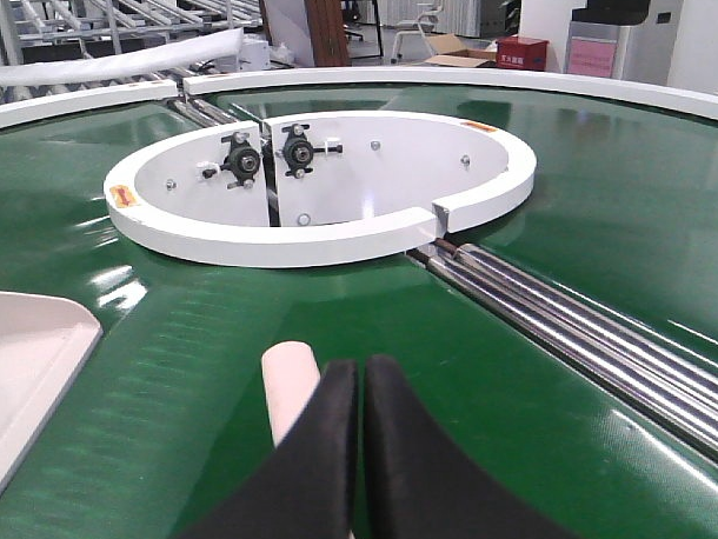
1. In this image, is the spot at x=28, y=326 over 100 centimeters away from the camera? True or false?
false
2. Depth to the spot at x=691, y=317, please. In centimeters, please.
55.6 centimeters
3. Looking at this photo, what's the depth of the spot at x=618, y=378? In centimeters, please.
47.5 centimeters
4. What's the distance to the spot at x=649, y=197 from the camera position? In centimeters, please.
82.1 centimeters
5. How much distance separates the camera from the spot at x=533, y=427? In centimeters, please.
42.8 centimeters
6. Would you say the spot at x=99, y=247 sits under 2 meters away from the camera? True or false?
true
